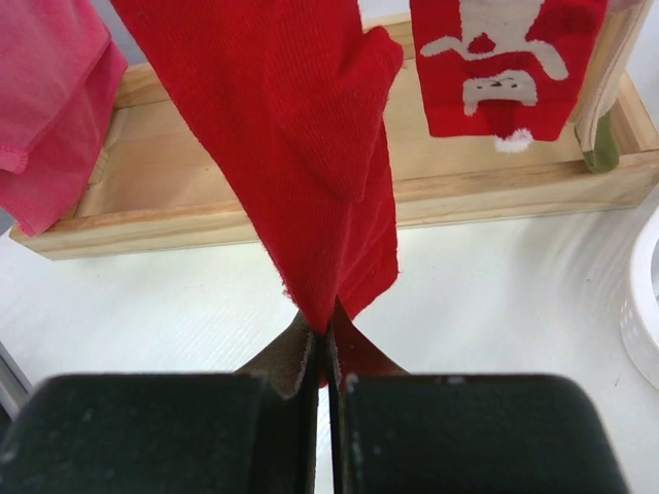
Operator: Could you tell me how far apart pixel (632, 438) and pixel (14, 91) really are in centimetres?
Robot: 54.5
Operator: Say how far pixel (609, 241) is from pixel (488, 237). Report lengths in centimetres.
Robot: 9.0
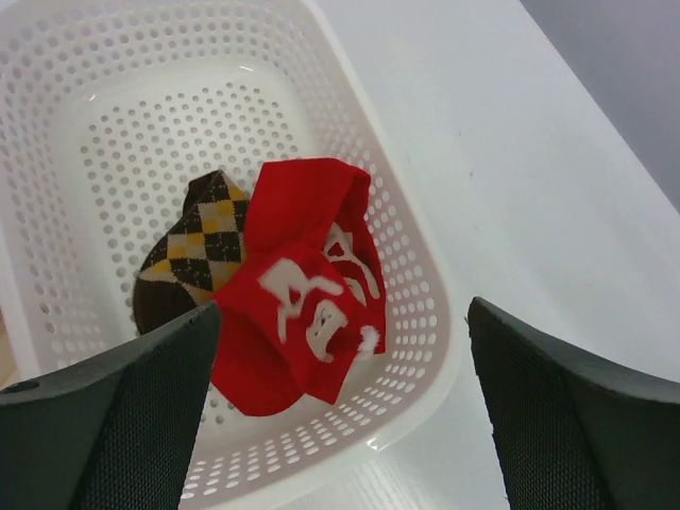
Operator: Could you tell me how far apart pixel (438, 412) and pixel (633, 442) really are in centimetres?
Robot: 27.7
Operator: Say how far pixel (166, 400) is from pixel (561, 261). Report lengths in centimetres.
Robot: 37.7
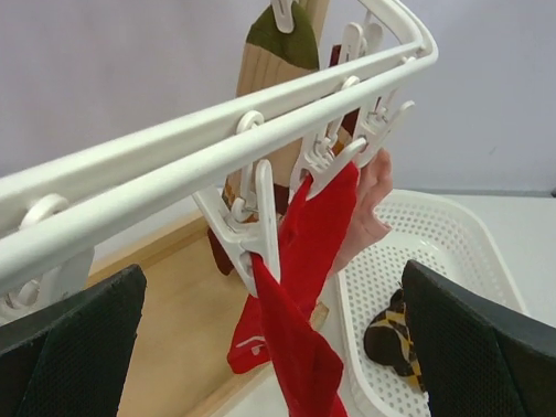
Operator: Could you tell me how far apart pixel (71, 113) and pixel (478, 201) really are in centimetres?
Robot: 72.2
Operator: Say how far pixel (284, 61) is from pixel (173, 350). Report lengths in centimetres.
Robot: 36.2
